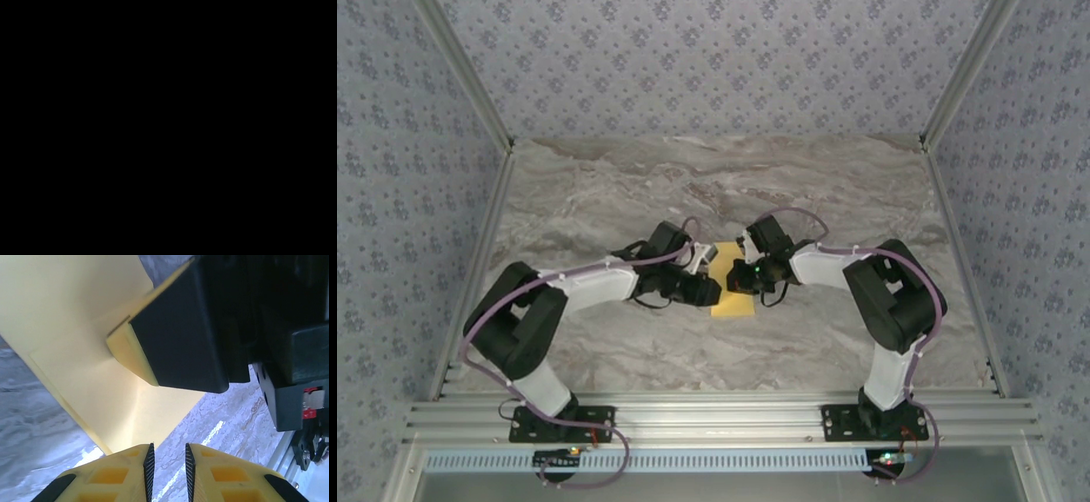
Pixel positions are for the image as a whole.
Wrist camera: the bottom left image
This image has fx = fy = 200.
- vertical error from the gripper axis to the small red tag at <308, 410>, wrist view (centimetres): 3 up
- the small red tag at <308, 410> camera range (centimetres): 7
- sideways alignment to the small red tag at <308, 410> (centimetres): 5 right
